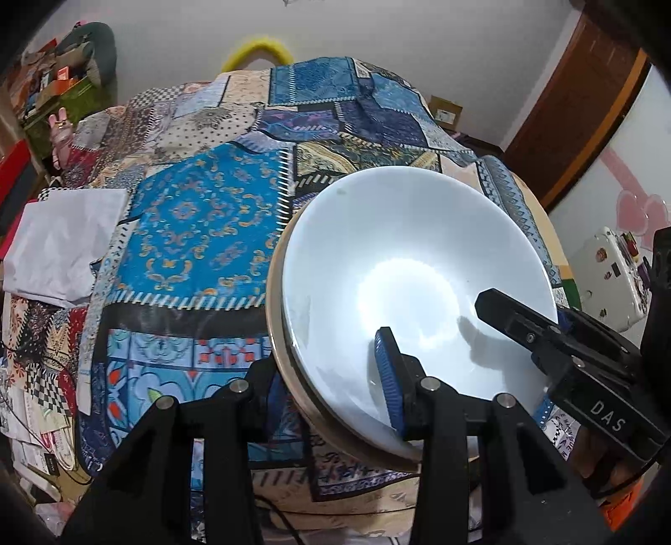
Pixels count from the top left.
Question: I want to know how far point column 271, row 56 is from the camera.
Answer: About 103.6 centimetres.

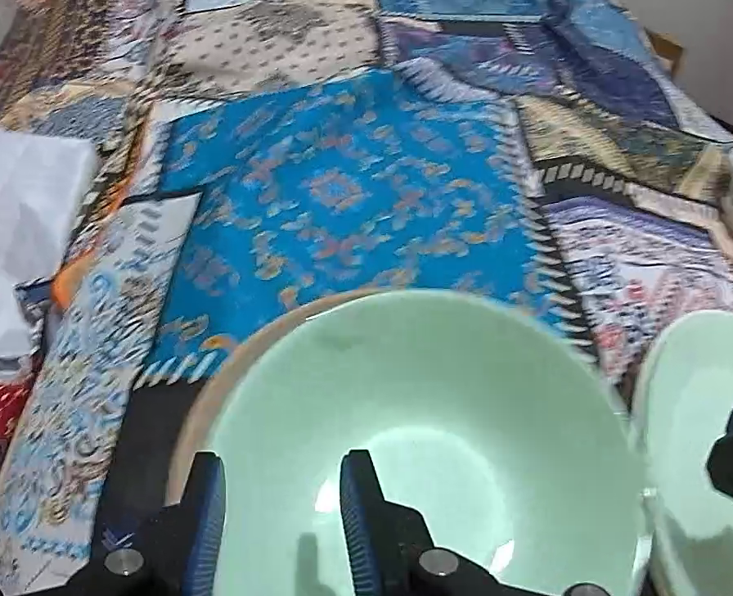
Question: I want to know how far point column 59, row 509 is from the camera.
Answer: About 17.3 centimetres.

